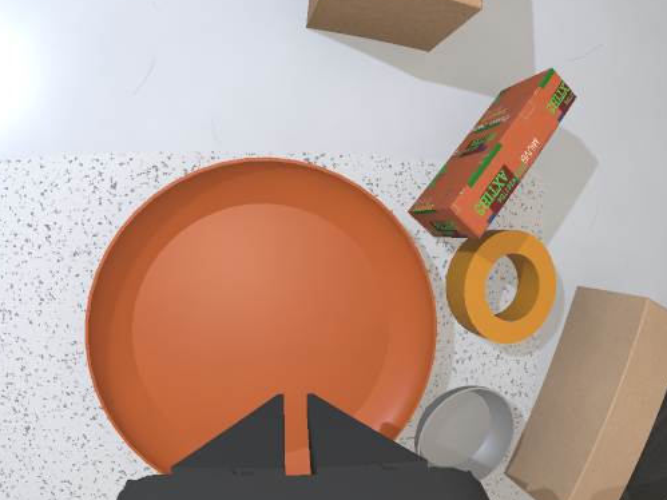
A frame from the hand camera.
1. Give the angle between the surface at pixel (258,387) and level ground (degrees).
0 degrees
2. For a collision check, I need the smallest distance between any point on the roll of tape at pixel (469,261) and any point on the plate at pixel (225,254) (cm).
1.4 centimeters
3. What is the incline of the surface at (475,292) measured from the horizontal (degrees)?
0 degrees
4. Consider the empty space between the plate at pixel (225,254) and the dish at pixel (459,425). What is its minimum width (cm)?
0.7 centimeters
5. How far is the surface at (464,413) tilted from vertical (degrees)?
90 degrees
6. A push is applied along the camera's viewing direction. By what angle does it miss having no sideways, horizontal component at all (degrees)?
13 degrees
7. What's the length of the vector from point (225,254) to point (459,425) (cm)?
14.3 centimeters
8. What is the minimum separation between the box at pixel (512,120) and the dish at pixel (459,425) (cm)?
7.0 centimeters
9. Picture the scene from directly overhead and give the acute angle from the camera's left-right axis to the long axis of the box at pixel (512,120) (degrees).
50 degrees
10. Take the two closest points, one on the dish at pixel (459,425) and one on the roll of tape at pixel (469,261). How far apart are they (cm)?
2.2 centimeters
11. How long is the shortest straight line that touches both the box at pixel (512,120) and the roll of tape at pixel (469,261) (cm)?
1.4 centimeters
